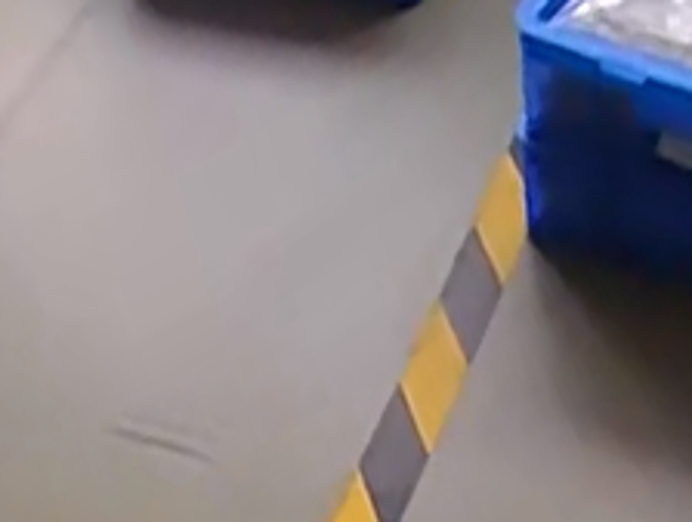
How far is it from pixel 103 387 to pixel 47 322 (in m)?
0.062

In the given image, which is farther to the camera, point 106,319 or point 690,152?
point 106,319

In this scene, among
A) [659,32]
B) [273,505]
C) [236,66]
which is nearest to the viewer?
[659,32]

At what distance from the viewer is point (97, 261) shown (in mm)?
1293

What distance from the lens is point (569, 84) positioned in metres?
1.111

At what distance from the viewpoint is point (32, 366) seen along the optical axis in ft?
4.146

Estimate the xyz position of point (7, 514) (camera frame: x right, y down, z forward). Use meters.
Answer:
(-0.242, 0.181, 1.255)

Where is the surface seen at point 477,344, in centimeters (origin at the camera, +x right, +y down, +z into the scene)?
(9.2, 5.9, 121.8)

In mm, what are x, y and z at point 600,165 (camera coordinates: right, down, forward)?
(168, -63, 1140)

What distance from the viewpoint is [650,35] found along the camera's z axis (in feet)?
3.598

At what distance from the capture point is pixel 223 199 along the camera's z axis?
1.311 meters

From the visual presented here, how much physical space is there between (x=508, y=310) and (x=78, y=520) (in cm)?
34.0

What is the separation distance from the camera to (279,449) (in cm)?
123.4

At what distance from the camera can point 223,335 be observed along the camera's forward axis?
1264mm

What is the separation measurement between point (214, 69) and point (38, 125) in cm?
14.2

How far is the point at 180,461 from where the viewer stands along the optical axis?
124.6cm

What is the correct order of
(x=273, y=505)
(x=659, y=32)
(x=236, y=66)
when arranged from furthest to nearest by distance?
(x=236, y=66) > (x=273, y=505) > (x=659, y=32)

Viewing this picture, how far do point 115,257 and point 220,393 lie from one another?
13.3cm

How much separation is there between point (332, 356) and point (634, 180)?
0.253 meters

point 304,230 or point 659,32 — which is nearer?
point 659,32

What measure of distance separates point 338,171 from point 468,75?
0.399 ft

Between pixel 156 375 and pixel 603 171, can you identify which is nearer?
pixel 603 171

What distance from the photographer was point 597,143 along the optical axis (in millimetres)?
1128
